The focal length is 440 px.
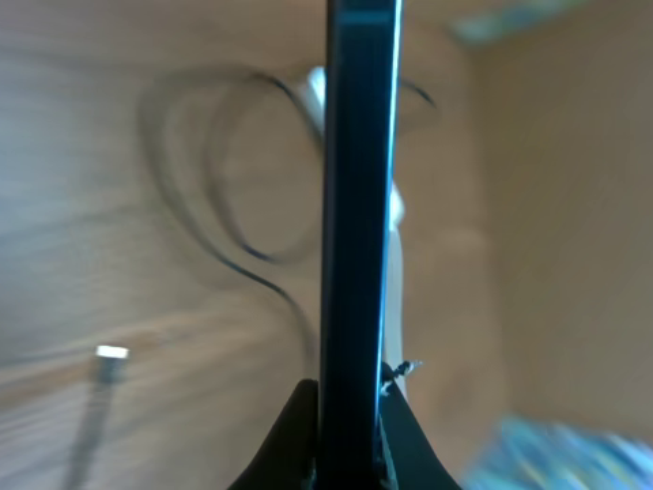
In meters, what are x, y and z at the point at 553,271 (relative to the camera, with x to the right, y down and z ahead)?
(0.441, 0.052, 0.854)

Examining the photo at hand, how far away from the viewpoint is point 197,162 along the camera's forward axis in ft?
1.345

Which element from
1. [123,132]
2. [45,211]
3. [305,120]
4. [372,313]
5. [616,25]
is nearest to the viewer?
[372,313]

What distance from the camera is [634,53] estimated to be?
0.729m

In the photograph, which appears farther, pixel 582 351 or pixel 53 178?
pixel 582 351

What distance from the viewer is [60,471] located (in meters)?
0.309

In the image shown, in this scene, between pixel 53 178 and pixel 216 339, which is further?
pixel 216 339

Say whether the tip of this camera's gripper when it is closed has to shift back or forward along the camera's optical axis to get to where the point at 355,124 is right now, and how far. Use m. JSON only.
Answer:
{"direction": "back", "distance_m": 0.033}

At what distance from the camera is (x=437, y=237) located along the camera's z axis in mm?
752

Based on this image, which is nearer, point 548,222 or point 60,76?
point 60,76

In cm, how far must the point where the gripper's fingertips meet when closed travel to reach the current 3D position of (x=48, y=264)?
29.3

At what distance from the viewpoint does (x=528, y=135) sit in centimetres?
84.7

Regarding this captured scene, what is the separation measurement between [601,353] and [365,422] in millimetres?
926

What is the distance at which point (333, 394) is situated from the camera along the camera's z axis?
7.0 centimetres

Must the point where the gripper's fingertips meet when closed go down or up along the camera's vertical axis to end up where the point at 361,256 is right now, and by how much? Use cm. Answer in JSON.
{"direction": "up", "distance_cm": 3.2}

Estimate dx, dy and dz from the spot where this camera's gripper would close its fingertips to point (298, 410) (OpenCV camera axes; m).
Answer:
(-0.004, -0.006, -0.020)

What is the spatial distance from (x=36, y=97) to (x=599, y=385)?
0.970 metres

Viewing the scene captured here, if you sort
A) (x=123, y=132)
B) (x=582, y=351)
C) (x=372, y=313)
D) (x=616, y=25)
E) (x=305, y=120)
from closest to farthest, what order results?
(x=372, y=313), (x=123, y=132), (x=305, y=120), (x=616, y=25), (x=582, y=351)

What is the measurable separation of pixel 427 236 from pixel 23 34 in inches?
22.82

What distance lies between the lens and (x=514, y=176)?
34.31 inches

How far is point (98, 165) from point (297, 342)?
26.6 cm

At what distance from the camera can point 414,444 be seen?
0.064 meters

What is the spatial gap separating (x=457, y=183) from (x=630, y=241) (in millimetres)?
316

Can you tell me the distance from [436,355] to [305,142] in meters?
0.414

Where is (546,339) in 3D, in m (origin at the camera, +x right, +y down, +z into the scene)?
(0.440, 0.189, 0.878)

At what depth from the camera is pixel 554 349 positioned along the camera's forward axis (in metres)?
0.872

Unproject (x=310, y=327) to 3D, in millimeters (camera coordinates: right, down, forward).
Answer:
(-18, 94, 507)
